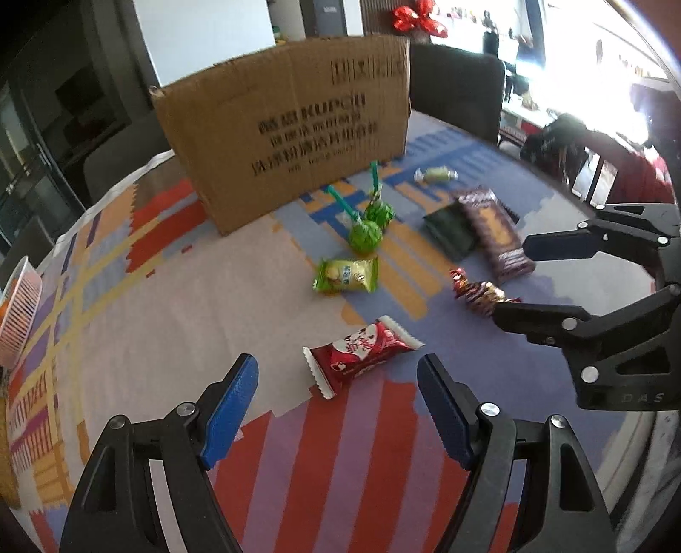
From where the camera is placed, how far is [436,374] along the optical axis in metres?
0.094

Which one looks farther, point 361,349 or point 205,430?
point 361,349

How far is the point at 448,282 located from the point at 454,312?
0.025m

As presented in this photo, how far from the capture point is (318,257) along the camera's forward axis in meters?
0.207

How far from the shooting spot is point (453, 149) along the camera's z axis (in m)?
0.287

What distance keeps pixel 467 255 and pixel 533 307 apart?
101 mm

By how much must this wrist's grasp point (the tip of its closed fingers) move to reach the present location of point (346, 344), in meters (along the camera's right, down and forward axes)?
(0.005, -0.004, 0.014)

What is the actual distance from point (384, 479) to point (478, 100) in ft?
2.602

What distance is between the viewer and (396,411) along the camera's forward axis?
0.138 m

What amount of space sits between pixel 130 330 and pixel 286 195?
0.664ft

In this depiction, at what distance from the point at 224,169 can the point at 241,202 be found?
38mm

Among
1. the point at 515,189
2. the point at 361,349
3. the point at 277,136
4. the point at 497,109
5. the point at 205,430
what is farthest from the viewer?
the point at 497,109

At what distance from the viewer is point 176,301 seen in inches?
7.90

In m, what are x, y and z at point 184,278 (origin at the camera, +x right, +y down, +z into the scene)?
(-0.143, -0.010, 0.214)

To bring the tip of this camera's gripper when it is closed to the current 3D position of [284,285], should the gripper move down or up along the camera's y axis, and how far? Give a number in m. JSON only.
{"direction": "up", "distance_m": 0.038}

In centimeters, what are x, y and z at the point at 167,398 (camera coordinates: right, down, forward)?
(-12.7, 8.1, 15.3)

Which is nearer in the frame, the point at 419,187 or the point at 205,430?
the point at 205,430

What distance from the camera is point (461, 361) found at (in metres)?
0.148

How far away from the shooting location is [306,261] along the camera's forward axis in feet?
0.676

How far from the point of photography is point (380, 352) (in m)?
0.141

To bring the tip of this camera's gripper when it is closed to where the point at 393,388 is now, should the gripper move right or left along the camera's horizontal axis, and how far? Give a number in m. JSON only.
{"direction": "right", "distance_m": 0.034}

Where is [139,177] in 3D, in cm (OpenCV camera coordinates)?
(-42.2, -23.9, 40.2)

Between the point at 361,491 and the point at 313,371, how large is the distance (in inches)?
3.05

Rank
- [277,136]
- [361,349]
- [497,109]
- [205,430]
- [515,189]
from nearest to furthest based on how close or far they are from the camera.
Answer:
[205,430], [361,349], [277,136], [515,189], [497,109]

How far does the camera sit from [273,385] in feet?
0.507

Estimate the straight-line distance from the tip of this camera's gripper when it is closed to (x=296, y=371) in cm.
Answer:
4.2

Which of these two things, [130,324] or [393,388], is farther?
[130,324]
